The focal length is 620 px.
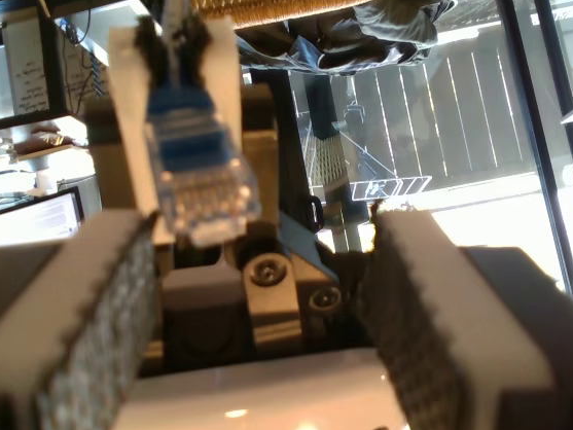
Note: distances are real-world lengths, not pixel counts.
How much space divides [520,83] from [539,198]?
1.787 ft

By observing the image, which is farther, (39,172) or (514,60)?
(514,60)

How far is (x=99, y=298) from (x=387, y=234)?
4.4cm

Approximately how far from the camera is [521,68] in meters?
2.911

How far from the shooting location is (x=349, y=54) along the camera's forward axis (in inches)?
78.92

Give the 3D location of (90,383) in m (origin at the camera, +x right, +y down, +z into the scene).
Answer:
(-0.024, 0.021, 0.077)

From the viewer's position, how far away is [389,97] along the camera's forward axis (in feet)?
10.650

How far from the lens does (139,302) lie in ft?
0.321

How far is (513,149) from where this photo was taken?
3.104m

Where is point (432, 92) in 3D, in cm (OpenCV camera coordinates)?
(74.1, -62.4, 322.5)

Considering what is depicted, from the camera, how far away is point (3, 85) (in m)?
2.648

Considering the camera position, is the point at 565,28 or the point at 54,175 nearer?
the point at 54,175

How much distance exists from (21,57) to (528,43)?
2.259 m

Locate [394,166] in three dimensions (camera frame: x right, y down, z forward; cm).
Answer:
(54.7, -24.7, 319.3)

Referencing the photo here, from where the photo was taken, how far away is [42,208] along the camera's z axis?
2.104m

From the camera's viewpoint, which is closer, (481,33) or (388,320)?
(388,320)

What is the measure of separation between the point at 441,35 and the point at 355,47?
1443 mm

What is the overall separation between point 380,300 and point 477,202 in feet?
10.342

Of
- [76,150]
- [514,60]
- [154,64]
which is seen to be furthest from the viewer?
[514,60]

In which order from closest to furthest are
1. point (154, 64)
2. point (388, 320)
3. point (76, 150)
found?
point (388, 320), point (154, 64), point (76, 150)

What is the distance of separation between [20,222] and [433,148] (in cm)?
199.4

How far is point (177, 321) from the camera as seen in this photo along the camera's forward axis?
13.8cm

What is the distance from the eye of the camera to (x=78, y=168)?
6.594 ft
